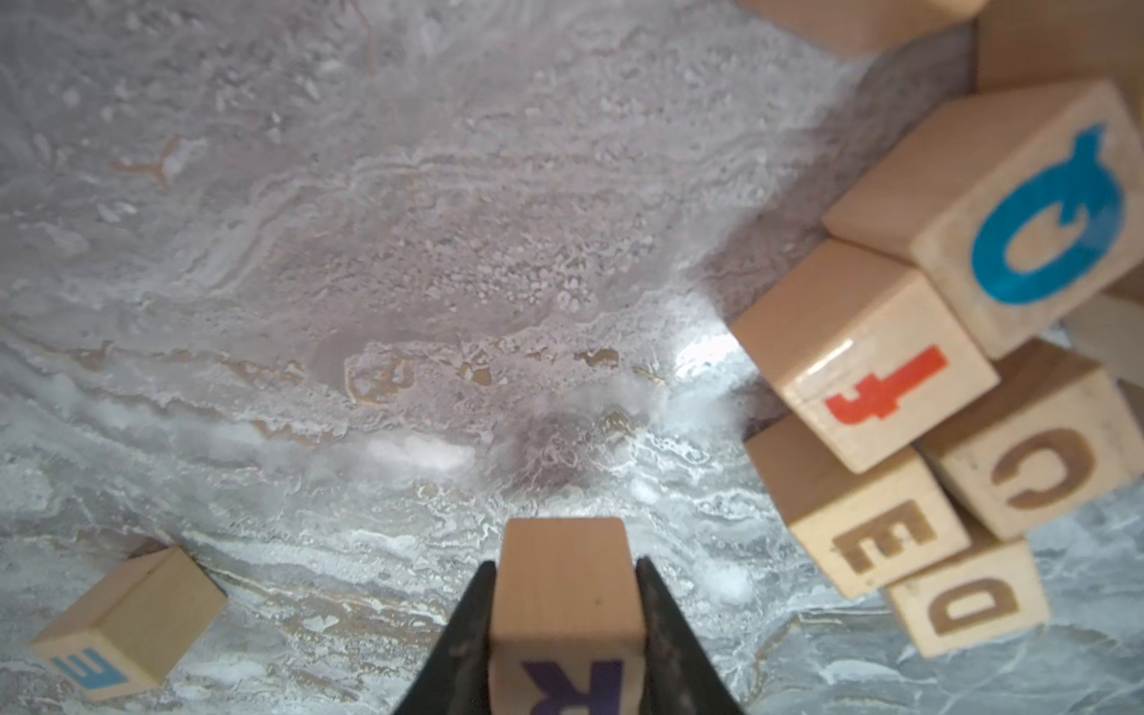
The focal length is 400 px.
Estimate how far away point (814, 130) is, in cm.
8.5
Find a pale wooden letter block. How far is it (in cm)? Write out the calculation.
Pixel: (566, 627)
Endpoints: (491, 616), (643, 616)
Size in pixels = 643 - 491 = 152 px
Actual size ≈ 2.9 cm
Distance = focal length · actual size / size in pixels = 400 · 2.9 / 152 = 7.6 cm
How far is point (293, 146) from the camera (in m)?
0.092
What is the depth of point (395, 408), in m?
0.118
